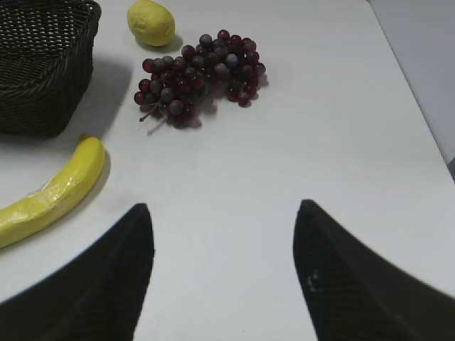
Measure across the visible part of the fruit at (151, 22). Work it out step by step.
Actual size ≈ 7.7 cm
Opposite edges: (127, 15), (174, 30)
Apparent size = sqrt((174 - 127)^2 + (30 - 15)^2) = 49 px
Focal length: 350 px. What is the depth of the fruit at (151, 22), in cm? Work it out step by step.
Depth = focal length * actual size / apparent size = 350 * 7.7 / 49 = 55.0 cm
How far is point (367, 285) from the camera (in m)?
0.074
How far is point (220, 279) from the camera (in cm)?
34.0
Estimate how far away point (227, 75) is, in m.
0.472
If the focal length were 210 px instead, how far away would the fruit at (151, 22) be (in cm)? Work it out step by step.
Depth = focal length * actual size / apparent size = 210 * 7.7 / 49 = 33.0 cm
